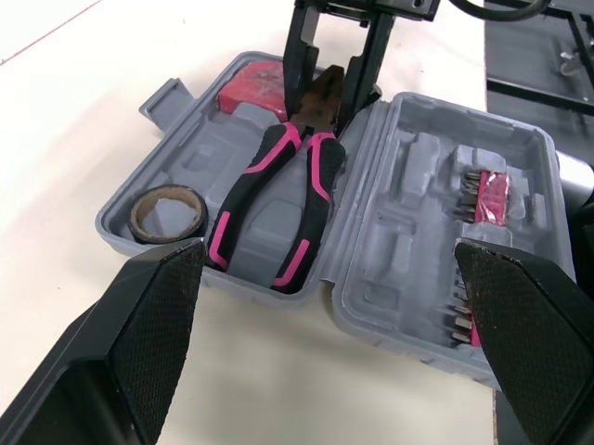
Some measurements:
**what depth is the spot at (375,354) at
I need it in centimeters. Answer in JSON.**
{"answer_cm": 17.2}

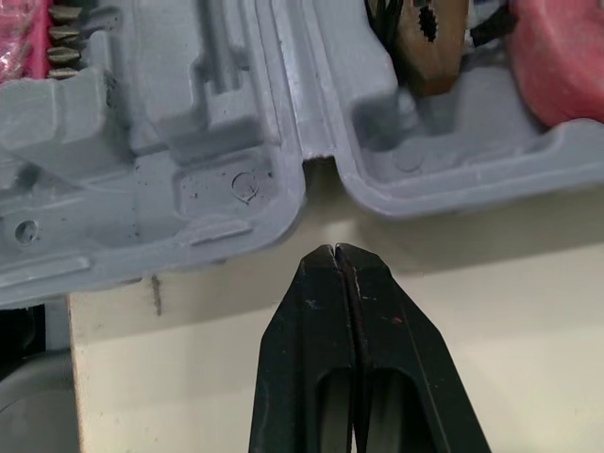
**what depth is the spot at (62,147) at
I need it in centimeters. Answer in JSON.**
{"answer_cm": 10.6}

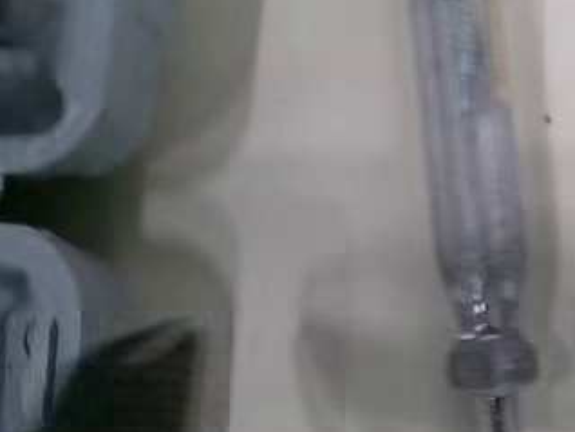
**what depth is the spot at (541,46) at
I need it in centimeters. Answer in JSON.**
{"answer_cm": 11.0}

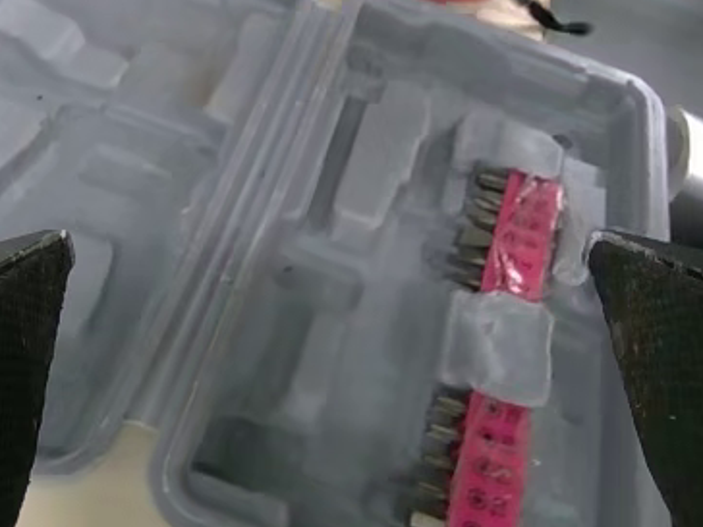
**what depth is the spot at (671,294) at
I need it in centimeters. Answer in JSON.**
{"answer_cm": 8.9}

